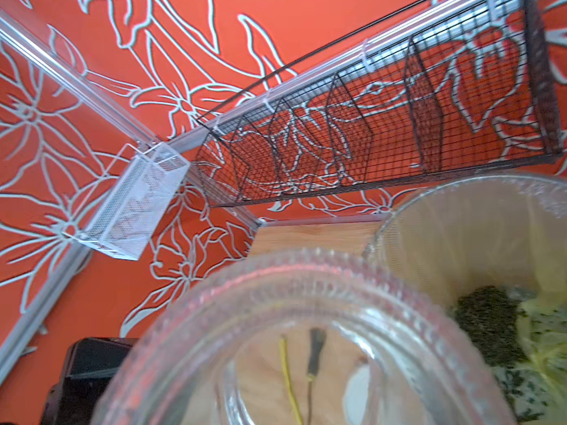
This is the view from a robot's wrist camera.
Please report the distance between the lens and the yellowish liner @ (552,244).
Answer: The depth is 272 mm.
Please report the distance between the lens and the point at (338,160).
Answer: The depth is 601 mm.
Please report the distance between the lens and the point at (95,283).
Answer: The depth is 712 mm.
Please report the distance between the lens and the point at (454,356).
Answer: The depth is 64 mm.
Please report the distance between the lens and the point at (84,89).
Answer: The depth is 697 mm.
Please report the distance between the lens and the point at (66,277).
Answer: The depth is 669 mm.
